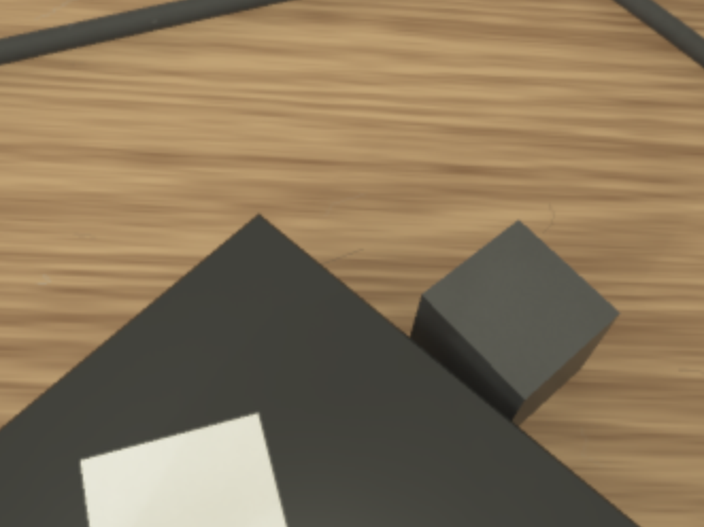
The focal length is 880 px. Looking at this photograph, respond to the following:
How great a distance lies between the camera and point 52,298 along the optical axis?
0.179 meters

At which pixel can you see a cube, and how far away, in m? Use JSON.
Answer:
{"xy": [513, 321], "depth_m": 0.154}

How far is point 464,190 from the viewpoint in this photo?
0.199 m

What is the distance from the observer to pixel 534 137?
8.21 inches

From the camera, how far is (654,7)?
22.6 centimetres

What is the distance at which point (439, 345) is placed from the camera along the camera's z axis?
162 millimetres

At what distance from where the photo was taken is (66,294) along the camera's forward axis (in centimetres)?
18.0

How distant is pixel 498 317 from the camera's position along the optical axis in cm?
15.4

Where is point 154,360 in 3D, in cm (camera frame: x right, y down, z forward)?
(-3.3, 1.6, 15.0)

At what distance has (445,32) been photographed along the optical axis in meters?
0.224
